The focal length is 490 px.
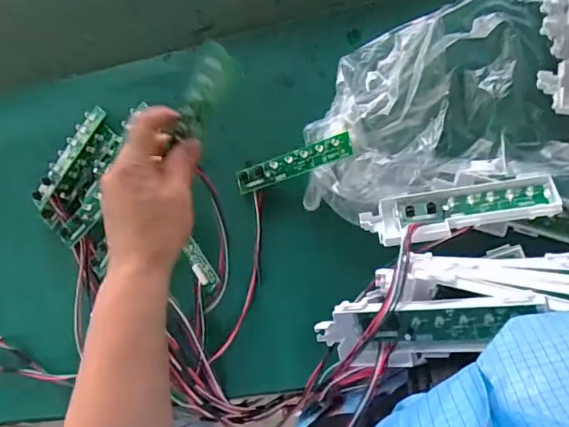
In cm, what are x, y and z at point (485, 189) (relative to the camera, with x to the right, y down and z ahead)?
(17.1, -2.0, 40.9)

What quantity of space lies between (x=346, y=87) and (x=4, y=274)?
1.293 feet

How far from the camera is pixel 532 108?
1.379 feet

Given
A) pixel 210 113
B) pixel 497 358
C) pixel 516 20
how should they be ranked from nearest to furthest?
pixel 497 358
pixel 516 20
pixel 210 113

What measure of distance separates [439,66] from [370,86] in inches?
2.45

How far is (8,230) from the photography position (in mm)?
529

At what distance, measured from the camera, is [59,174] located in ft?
1.690

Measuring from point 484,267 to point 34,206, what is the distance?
1.441 ft

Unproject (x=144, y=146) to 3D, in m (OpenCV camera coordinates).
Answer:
(-0.101, -0.049, 0.367)

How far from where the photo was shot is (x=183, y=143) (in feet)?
1.299

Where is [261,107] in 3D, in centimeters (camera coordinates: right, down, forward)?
(-2.2, -10.6, 49.4)

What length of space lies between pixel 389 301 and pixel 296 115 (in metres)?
0.227

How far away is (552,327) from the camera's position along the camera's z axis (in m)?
0.257

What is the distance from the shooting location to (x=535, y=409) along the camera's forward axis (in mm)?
224

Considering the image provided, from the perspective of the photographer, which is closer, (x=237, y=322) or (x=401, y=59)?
(x=401, y=59)

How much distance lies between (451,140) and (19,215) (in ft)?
1.433

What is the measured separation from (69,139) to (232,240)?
198 millimetres

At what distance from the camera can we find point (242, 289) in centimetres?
47.7

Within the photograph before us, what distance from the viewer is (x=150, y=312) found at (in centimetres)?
34.1

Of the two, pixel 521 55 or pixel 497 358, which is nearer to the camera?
pixel 497 358

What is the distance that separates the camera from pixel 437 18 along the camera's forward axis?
421mm

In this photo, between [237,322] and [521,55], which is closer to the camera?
[521,55]

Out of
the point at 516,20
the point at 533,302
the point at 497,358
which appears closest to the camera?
the point at 497,358
